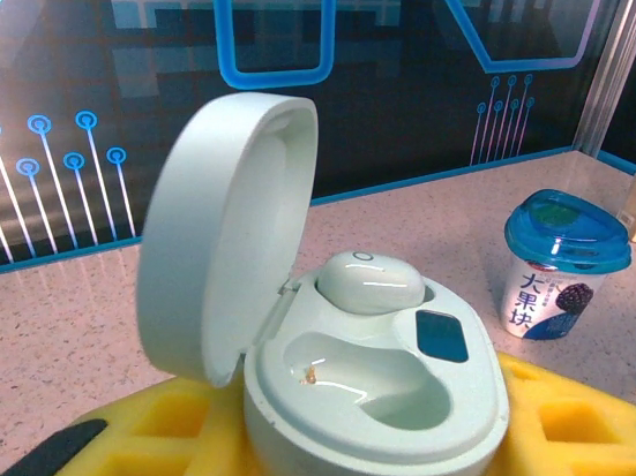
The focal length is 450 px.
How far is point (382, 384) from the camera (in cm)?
6.7
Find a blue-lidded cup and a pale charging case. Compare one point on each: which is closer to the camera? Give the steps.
Blue-lidded cup: pixel (567, 265), depth ≈ 33.4 cm
Pale charging case: pixel (380, 388), depth ≈ 6.7 cm
Depths: 6.7 < 33.4
Closer: pale charging case
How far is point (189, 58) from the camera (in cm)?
44.3
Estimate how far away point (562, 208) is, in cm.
38.5
